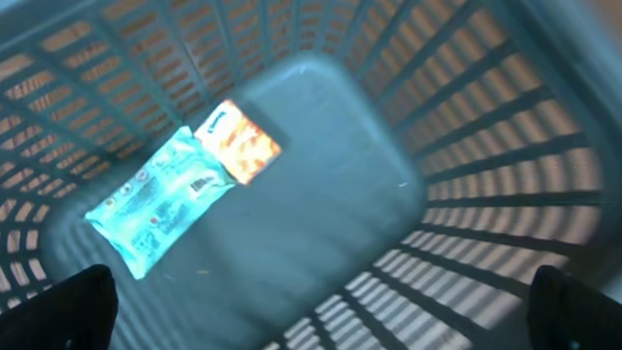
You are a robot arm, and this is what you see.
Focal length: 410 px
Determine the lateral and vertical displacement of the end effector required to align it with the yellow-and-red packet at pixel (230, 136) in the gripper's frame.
Aligning the claw with the yellow-and-red packet at pixel (230, 136) in the tool frame takes 8.6 cm to the left and 9.8 cm down.
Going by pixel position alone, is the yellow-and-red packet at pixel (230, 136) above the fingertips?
Yes.
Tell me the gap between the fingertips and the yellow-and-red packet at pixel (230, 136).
Around 32.2 cm to the yellow-and-red packet at pixel (230, 136).
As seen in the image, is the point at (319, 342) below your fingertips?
Yes.
